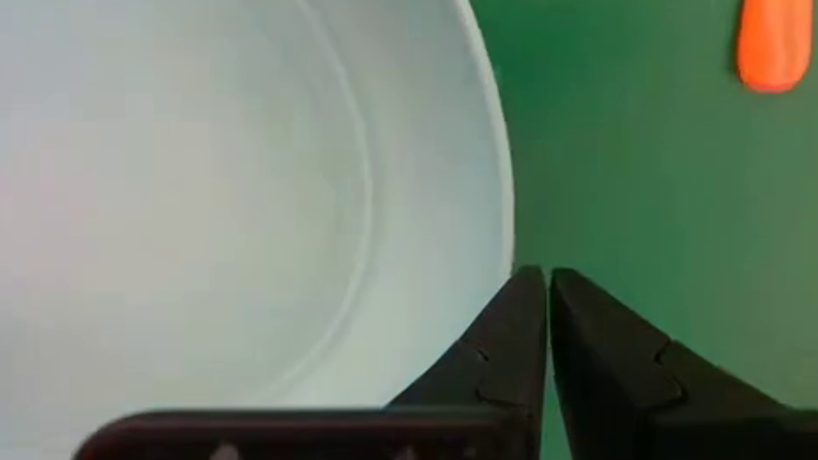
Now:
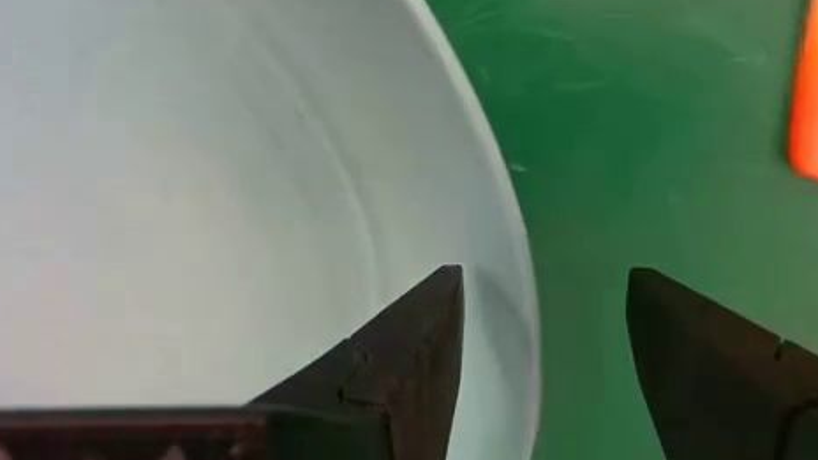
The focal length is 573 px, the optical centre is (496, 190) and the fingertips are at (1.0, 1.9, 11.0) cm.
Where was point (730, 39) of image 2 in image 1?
out of view
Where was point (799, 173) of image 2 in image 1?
[743, 83]
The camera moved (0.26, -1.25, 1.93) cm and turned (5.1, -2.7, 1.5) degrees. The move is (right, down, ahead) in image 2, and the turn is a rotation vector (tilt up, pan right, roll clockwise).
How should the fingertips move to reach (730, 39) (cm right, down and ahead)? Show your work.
Same point in image 1: out of view, so can't triangulate
Depth ≈ 11.5 cm
Right of the camera = (x − centre x) × depth / focal length = (730 − 496) × 11.5 / 573 = 4.7 cm
Down from the camera = (y − centre y) × depth / focal length = (39 − 190) × 11.5 / 573 = -3.0 cm
From the fingertips = (right, down, depth) − fingertips = (4.7, -3.0, 11.5) − (1.0, 1.9, 11.0) = (3.7, -4.9, 0.5) cm
Between the fingers? no
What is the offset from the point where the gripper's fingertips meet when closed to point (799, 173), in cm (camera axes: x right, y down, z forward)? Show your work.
Same point in image 1: (743, 83)
Lens distortion: small
Without the rotation = (743, 83) rotated by (-5.1, 2.7, -1.5) degrees = (770, 127)
Shift in y = 127 − 173 = -46 px
Pixels from centre = 127 − 190 = -63 px
Depth = (focal length × move down − pixels from centre × move ahead) / shift = (573 × (-1.25) − (-63) × 1.93) / (-46) = (-716.25 − (-121.59)) / (-46) = -594.66 / (-46) = 12.9 cm
Right of the camera = (x − centre x) × depth / focal length = (799 − 496) × 12.9 / 573 = 6.8 cm
Down from the camera = (y − centre y) × depth / focal length = (173 − 190) × 12.9 / 573 = -0.4 cm
From the fingertips = (right, down, depth) − fingertips = (6.8, -0.4, 12.9) − (1.0, 1.9, 11.0) = (5.8, -2.3, 1.9) cm
Between the fingers? no
